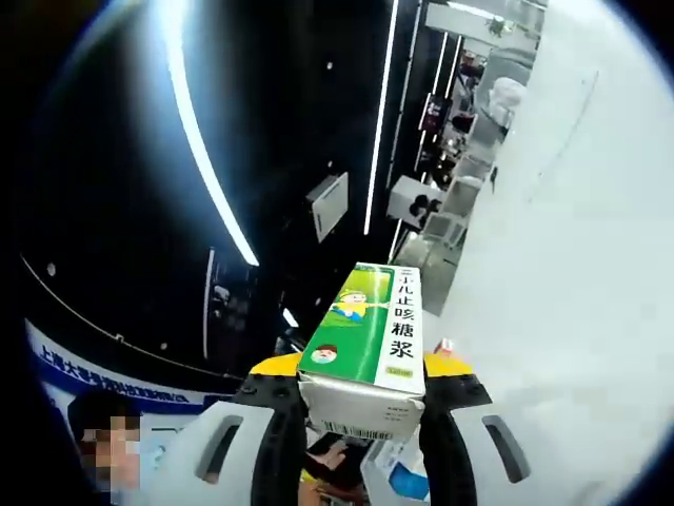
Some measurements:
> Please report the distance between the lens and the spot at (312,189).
323.8 centimeters.
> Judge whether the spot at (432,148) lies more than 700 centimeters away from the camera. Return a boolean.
False
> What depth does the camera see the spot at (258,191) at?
232.1 centimeters.
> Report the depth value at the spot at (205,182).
141.9 centimeters.
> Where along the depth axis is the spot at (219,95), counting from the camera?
128.4 centimeters.
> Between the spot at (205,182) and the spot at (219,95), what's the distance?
83.9 centimeters.
